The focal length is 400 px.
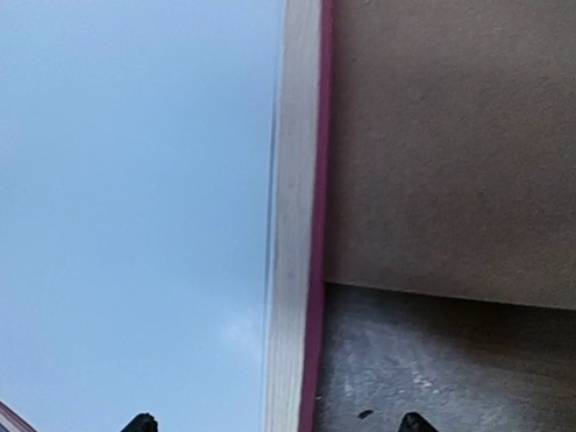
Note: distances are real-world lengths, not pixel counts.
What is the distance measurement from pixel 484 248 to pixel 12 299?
30.8 cm

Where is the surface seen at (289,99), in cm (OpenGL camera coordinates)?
(0.1, 4.3, -14.1)

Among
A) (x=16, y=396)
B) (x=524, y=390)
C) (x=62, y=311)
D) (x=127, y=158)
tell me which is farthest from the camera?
(x=16, y=396)

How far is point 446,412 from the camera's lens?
0.433 ft

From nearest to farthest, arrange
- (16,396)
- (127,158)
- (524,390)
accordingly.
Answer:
(524,390), (127,158), (16,396)

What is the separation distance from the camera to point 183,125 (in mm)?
173

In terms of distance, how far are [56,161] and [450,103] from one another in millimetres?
218

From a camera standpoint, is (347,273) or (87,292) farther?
(87,292)

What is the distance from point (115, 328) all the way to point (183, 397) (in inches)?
2.13

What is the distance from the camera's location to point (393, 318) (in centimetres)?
14.0

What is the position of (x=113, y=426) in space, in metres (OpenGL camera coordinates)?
(-0.107, -0.130, -0.204)

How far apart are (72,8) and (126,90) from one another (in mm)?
94

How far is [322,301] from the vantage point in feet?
0.494

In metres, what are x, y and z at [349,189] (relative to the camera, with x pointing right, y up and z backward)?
(0.022, 0.010, -0.143)

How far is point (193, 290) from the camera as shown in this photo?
0.568 feet

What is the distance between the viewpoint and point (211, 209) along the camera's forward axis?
0.167 metres

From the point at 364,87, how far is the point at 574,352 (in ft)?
0.412

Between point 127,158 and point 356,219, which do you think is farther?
point 127,158

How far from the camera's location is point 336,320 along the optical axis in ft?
0.489

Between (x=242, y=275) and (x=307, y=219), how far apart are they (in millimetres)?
42

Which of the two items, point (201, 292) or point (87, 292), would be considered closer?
point (201, 292)

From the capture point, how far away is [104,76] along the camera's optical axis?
0.194 m

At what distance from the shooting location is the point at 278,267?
0.470 feet
